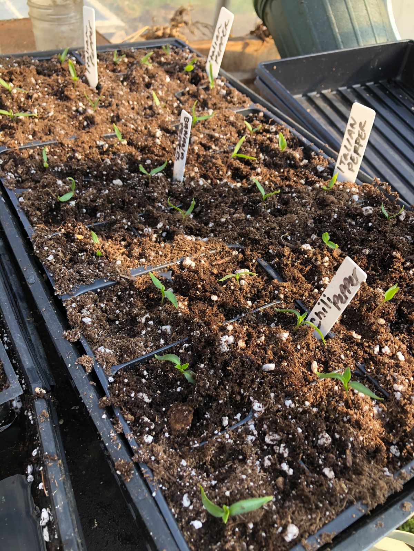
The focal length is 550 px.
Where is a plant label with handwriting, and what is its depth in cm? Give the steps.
Location: (90, 45)
Opposite edges: (88, 7), (92, 87)
Size in the image = √((92 - 88)² + (87 - 7)²) = 80 px
Real size ≈ 8.1 cm
Depth = focal length × real size / size in the image = 550 × 8.1 / 80 = 55.7 cm
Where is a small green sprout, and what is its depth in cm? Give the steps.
Location: (234, 507)
Opposite edges: (205, 507), (271, 500)
Size in the image = √((271 - 205)² + (507 - 500)²) = 66 px
Real size ≈ 3.5 cm
Depth = focal length × real size / size in the image = 550 × 3.5 / 66 = 29.2 cm
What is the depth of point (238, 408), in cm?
35.2
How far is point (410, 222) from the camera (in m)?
0.454
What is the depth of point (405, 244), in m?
0.431
